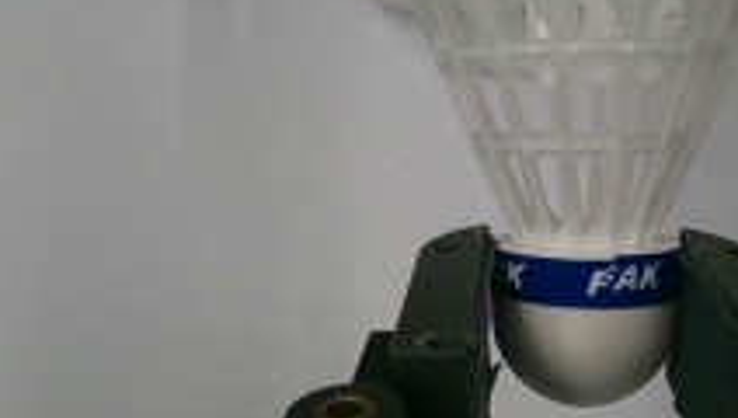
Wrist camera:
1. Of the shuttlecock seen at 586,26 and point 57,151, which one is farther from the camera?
It's point 57,151.
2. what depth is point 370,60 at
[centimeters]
About 32.4cm.
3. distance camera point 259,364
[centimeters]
Close to 28.9cm.
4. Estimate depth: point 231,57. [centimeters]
Looks like 33.2cm.
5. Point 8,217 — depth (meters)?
0.321m.
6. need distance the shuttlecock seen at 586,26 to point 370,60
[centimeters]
I'd say 25.5cm.
